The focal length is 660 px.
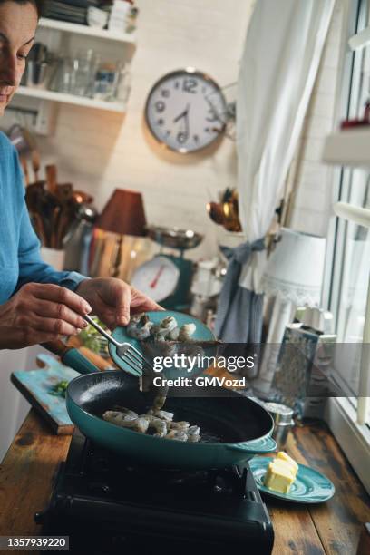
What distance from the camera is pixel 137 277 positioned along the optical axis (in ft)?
10.3

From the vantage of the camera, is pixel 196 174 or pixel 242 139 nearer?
pixel 242 139

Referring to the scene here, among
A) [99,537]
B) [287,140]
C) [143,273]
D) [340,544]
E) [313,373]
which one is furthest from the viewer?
[143,273]

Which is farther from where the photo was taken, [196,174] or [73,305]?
[196,174]

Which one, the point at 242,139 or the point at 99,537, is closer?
the point at 99,537

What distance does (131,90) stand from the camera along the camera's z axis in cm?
335

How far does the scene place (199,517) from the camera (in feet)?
3.21

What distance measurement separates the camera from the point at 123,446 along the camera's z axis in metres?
1.02

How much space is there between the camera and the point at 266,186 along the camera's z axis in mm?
2318

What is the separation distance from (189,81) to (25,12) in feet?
6.92

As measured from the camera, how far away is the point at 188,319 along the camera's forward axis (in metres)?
1.41

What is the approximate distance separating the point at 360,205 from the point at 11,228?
112cm

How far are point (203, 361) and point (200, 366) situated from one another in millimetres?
12

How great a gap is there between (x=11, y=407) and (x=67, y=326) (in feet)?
3.45

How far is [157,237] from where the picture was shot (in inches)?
122

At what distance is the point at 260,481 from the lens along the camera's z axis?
134 cm

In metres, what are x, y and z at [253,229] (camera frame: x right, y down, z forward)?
(0.24, -0.17, 2.37)

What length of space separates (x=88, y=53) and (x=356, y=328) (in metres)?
1.87

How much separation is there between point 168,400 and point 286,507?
0.31 m

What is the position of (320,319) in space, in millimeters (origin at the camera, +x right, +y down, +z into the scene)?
(410, 127, 2002)

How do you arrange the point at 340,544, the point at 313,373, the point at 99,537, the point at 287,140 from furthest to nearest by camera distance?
1. the point at 287,140
2. the point at 313,373
3. the point at 340,544
4. the point at 99,537

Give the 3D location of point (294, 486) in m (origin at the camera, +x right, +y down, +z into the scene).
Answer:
(0.23, 0.43, 1.37)

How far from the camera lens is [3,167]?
169 centimetres
